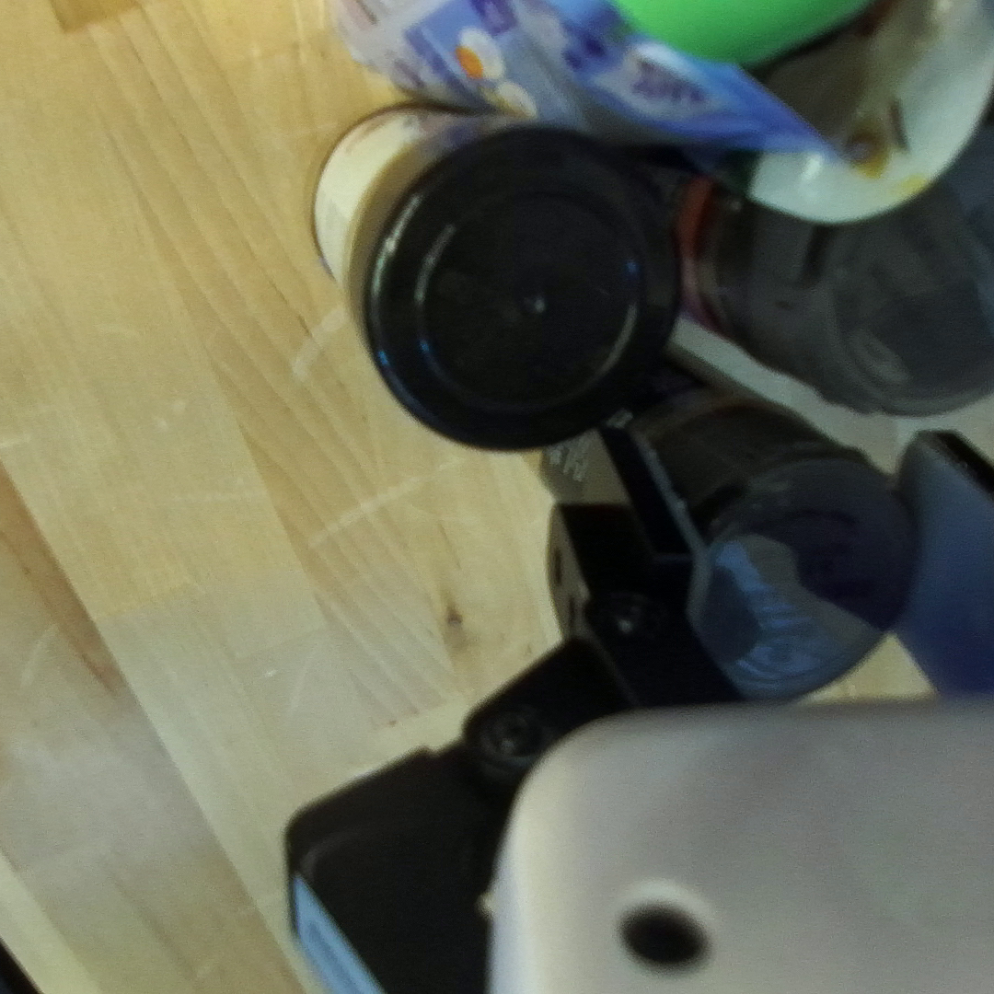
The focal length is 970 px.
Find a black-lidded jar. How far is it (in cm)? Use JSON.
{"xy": [488, 219], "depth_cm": 12.4}
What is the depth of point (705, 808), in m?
0.082
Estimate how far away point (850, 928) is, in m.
0.069
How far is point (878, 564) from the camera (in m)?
0.148
